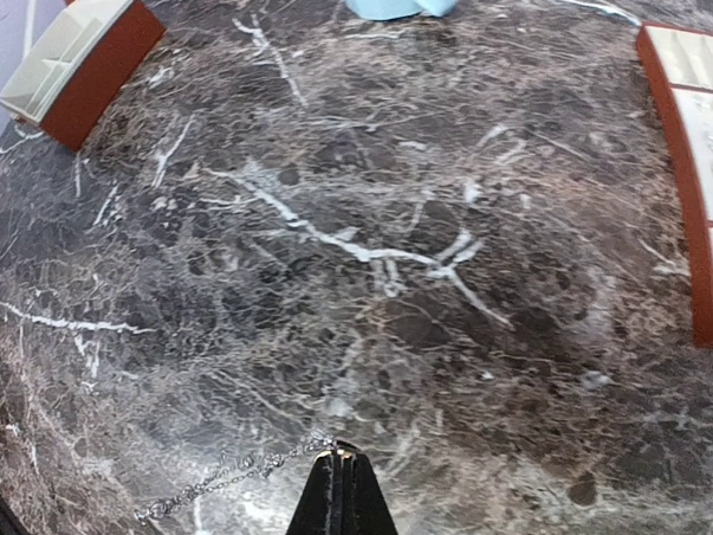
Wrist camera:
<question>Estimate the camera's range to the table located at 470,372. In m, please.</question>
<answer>0.19 metres</answer>
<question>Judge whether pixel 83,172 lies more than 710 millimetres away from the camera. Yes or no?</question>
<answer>no</answer>
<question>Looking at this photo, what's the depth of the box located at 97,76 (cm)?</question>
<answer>33 centimetres</answer>
